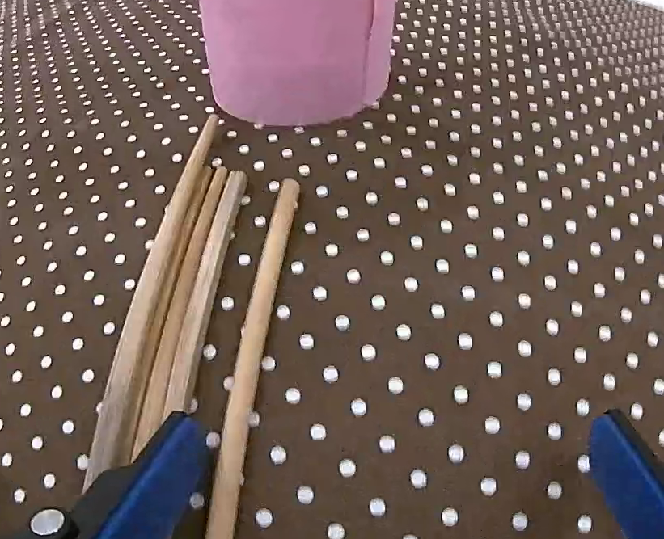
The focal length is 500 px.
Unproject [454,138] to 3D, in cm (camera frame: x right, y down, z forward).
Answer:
(4.7, -5.2, 18.9)

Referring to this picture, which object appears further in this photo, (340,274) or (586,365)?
(340,274)

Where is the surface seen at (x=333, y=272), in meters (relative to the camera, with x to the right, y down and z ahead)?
(0.000, 0.001, 0.149)

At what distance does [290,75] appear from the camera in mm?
175

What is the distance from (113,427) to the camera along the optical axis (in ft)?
0.38

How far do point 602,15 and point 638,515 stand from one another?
33.0 cm

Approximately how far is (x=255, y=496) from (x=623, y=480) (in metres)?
0.08

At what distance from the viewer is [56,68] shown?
0.794 feet

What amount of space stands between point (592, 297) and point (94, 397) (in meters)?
0.15

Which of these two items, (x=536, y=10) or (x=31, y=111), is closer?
(x=31, y=111)

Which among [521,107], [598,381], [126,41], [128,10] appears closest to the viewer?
[598,381]

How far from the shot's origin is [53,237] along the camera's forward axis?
16.3cm

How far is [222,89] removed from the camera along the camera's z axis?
19.1 centimetres

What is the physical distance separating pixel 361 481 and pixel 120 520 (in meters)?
0.06

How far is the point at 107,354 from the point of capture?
13.5 centimetres

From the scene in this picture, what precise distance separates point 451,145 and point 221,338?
11.1 centimetres

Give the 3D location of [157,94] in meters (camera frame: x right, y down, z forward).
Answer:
(-0.083, -0.081, 0.213)

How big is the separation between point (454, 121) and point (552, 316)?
0.308ft

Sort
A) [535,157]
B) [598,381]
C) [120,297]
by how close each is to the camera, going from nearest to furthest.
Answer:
[598,381], [120,297], [535,157]

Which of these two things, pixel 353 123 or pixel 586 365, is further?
pixel 353 123

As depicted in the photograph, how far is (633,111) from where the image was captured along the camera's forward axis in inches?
7.93

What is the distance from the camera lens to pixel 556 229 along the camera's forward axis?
0.516ft

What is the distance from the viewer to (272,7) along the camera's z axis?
15.3 cm
